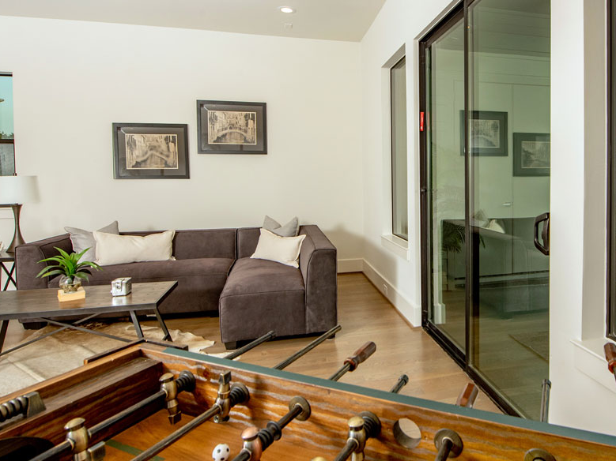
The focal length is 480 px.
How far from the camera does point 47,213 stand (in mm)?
5302

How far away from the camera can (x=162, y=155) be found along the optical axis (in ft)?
17.5

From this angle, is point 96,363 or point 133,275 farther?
point 133,275

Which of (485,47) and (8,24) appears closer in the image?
(485,47)

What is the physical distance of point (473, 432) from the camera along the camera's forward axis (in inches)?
26.0

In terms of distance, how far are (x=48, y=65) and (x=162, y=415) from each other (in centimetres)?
515

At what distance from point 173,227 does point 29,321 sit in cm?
168

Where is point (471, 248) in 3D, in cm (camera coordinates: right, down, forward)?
(94, 10, 263)

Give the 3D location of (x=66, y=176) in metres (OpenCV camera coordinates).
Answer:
(-2.37, -0.54, 5.29)

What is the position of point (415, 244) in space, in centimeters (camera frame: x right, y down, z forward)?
(80, 10, 344)

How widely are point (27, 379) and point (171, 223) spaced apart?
8.52 feet

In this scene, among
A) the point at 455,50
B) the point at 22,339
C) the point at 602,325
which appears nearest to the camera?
the point at 602,325

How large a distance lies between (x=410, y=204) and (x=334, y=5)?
2.04 metres

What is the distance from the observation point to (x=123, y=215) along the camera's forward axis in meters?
5.37

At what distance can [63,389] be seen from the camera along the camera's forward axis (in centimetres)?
95

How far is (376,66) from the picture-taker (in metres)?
4.62

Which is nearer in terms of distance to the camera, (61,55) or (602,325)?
(602,325)

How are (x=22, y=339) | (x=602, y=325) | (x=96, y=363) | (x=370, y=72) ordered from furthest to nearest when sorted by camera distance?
(x=370, y=72)
(x=22, y=339)
(x=602, y=325)
(x=96, y=363)

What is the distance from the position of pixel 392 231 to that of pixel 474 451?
12.8 ft

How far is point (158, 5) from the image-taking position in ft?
15.1

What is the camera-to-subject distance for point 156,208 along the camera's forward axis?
540 centimetres

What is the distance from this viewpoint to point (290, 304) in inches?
132

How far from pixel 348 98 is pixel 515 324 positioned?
13.0 feet
